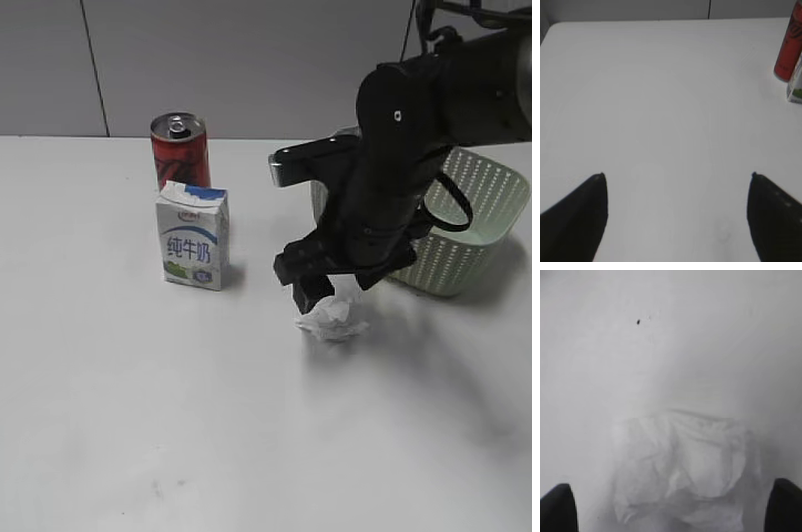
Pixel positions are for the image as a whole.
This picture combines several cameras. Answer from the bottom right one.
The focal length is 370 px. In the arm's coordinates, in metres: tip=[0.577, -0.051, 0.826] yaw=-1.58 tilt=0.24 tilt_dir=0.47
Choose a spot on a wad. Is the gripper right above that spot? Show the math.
Wad: at (681, 468)
Spot straight below the gripper: (679, 480)
Error right in the image ≈ 0.000 m
Error up in the image ≈ 0.006 m
Image right, in the arm's axes = (cos(yaw), sin(yaw)) = (cos(-1.58), sin(-1.58)) = (-0.009, -1.000)
Image up, in the arm's axes = (-sin(yaw), cos(yaw)) = (1.000, -0.009)
Move = error right * image right + error up * image up = 0.000 * (-0.009, -1.000) + 0.006 * (1.000, -0.009) = (0.006, 0.000) m
New position = tip + move = (0.577, -0.051) + (0.006, 0.000) = (0.583, -0.051) m
Length of the move = sqrt(0.006^2 + 0.000^2) = 0.006 m
Lined up (within 0.02 m)? 0.006 < 0.02, so yes
